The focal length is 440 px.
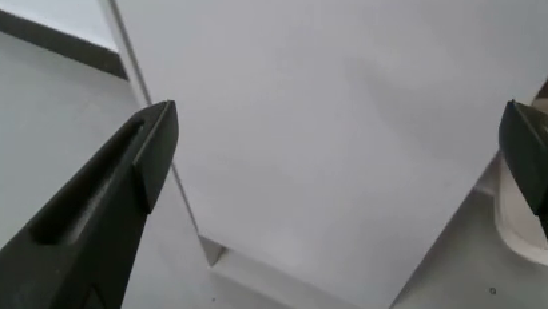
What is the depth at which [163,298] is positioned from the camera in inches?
29.63

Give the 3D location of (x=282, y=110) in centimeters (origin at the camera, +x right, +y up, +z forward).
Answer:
(0.8, 3.5, 34.2)

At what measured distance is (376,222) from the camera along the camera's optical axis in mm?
410

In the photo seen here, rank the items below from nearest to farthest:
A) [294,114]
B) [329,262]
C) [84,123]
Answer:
[294,114] → [329,262] → [84,123]

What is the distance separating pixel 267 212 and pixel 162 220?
1.238ft

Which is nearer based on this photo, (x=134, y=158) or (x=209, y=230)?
(x=134, y=158)

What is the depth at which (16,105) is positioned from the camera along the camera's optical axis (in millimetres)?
967

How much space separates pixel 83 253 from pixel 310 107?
25.7cm

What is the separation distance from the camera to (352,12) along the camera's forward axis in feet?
0.813

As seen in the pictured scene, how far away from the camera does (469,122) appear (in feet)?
0.887

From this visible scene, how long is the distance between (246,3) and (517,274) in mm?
550

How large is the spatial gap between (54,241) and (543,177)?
109mm

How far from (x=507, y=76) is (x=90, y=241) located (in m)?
0.232

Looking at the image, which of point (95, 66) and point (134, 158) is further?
point (95, 66)

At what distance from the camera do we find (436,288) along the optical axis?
59.3 centimetres

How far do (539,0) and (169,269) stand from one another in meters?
0.709

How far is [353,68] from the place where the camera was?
0.279 m

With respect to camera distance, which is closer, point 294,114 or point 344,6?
point 344,6

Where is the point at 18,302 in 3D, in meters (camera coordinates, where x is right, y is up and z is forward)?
(-0.039, -0.023, 0.072)

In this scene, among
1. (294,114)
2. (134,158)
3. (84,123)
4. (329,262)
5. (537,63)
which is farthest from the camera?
(84,123)

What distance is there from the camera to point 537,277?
587 mm

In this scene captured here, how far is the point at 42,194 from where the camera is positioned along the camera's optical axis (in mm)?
859

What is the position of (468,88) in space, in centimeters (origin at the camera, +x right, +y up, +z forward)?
(11.8, 4.0, 25.2)
